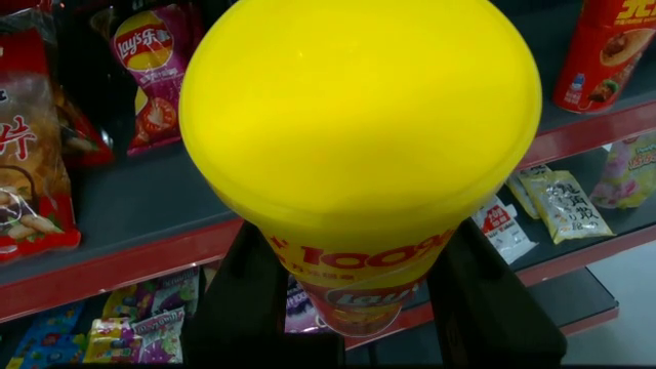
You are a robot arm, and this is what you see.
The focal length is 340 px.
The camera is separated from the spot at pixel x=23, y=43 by 405 millimeters.
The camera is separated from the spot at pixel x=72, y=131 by 445 millimeters.
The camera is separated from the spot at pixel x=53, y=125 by 406 millimeters.
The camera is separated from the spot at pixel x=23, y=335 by 740 millimeters.
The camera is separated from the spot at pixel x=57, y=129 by 415 millimeters.
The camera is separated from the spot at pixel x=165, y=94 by 432 millimeters.
